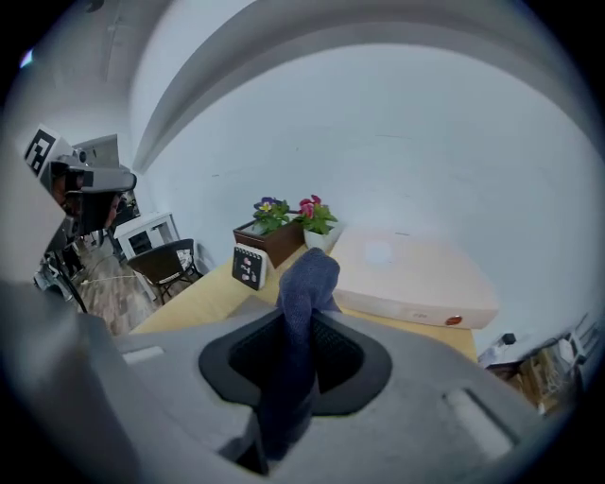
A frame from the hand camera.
<question>Depth check: is the spot at (x=357, y=254) in front of the cloth located at (x=305, y=293) from the camera's point of view? (yes/no)</question>
<answer>No</answer>
<question>Taking depth into account, what's the distance between the spot at (x=358, y=331) and the cloth located at (x=305, y=293)? Give it in cm.</question>
<answer>4.2</answer>
<question>What's the range from the camera to the spot at (x=346, y=172)? Give it in cm.</question>
<answer>35.2</answer>
<question>Guess how far the spot at (x=431, y=250) is from the lens. Give it in cm.</question>
<answer>25.1</answer>
